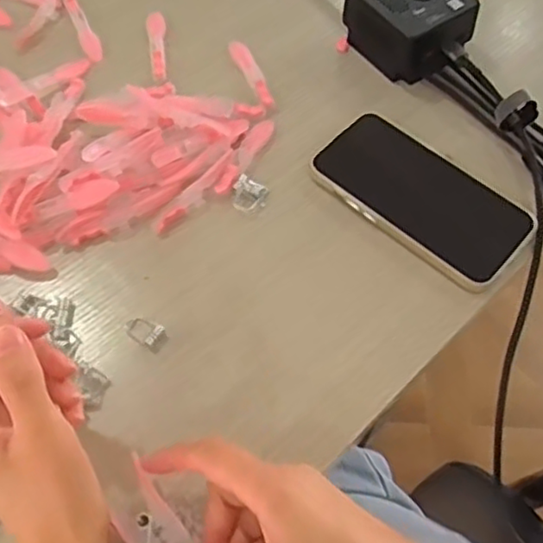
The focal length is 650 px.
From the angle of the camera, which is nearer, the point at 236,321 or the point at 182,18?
the point at 236,321

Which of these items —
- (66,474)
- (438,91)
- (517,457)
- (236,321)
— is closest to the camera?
(66,474)

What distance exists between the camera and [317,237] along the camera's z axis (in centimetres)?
42.2

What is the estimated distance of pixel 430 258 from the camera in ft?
1.339

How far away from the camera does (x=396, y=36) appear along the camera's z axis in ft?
1.494

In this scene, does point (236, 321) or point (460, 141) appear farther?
point (460, 141)

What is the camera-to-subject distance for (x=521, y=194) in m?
0.433

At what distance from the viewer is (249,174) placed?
0.446 m

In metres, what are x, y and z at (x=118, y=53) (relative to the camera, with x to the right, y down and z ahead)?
(-0.119, -0.170, 0.504)

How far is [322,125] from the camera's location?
1.541ft

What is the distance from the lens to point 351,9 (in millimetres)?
483

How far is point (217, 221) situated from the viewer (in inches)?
16.77

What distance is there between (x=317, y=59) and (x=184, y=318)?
0.792ft

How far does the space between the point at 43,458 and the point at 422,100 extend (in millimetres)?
358

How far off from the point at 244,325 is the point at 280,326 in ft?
0.070

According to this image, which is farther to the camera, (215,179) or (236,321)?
(215,179)

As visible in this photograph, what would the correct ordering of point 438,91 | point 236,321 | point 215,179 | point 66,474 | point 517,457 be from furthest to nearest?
point 517,457 → point 438,91 → point 215,179 → point 236,321 → point 66,474

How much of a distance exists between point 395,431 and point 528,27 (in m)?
0.650

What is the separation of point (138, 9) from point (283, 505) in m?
0.412

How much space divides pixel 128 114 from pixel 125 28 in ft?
0.346

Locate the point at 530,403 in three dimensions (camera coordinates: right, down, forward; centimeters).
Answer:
(47.5, 24.2, 117.7)

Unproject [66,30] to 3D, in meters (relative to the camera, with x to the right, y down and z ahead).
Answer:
(-0.163, -0.192, 0.515)

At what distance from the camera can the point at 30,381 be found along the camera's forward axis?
0.275 metres
